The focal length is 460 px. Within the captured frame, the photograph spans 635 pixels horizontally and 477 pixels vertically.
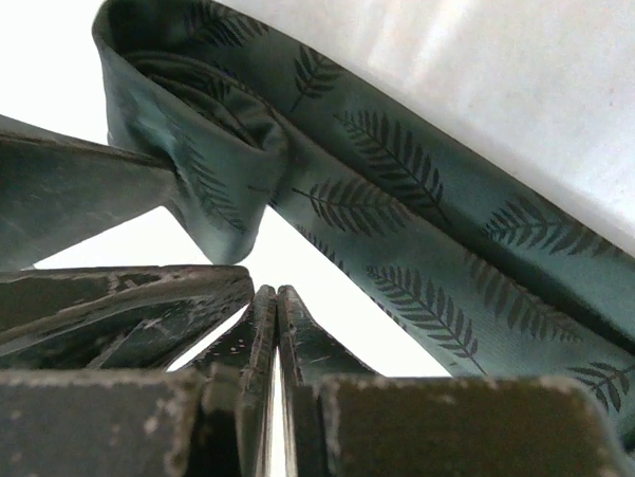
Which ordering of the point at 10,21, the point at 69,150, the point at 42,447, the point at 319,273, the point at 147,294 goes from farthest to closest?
the point at 10,21 > the point at 319,273 > the point at 69,150 > the point at 147,294 > the point at 42,447

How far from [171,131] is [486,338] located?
10.4 cm

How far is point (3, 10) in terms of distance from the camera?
210 mm

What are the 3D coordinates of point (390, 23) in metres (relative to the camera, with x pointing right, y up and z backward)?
(0.019, 0.056, -0.120)

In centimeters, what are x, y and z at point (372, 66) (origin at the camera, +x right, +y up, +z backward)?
(1.5, 4.8, -12.8)

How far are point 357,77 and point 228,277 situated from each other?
66mm

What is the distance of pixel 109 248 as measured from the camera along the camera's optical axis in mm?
245

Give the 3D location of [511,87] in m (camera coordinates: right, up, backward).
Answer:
(0.046, 0.036, -0.112)

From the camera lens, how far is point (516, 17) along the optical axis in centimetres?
10.6

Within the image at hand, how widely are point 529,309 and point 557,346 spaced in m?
0.01

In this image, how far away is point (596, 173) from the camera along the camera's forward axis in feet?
0.36

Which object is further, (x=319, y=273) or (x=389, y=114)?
(x=319, y=273)

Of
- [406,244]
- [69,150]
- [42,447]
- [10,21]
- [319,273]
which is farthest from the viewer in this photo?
[10,21]

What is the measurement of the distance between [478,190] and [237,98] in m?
0.08

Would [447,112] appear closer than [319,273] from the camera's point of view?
Yes

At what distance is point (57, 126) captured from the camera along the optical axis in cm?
22.6

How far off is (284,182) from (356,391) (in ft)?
0.39

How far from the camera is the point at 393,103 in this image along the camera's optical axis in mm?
126

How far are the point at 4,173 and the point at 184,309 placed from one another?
0.06 m

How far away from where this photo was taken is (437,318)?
0.14 meters

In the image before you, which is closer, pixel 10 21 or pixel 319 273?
pixel 319 273

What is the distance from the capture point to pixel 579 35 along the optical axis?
0.10m

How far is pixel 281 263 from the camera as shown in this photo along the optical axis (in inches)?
7.07
